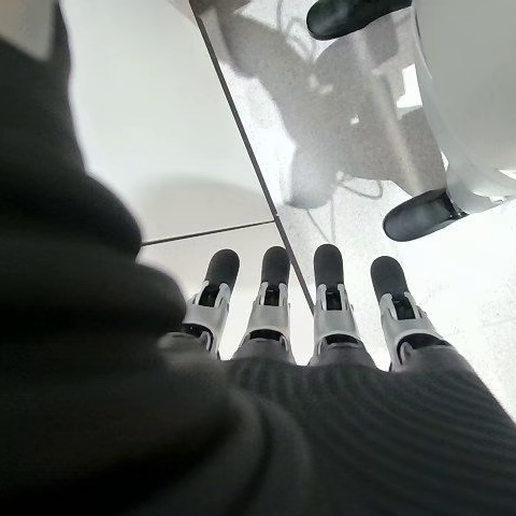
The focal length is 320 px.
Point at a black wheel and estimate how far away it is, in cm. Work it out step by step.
Pixel: (428, 212)
Edge pixels: (414, 198), (429, 234)
Apparent size = sqrt((429 - 414)**2 + (234 - 198)**2) = 39 px
Physical size ~ 6.3 cm
Depth = focal length * physical size / apparent size = 320 * 6.3 / 39 = 51.7 cm
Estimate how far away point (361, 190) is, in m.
0.566
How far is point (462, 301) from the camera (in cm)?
54.8
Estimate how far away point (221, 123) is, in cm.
47.5
